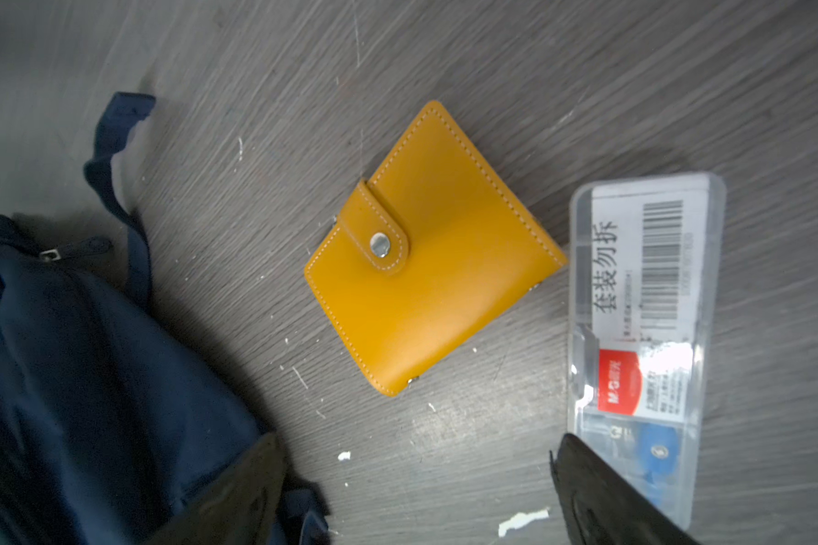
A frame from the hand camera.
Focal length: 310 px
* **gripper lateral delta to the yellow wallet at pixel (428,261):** right: 0.3 cm
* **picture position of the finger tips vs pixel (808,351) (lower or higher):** lower
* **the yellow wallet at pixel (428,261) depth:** 12.9 cm
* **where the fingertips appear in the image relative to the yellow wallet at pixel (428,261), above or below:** below
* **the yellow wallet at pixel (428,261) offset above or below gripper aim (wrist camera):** up: 3.3 cm
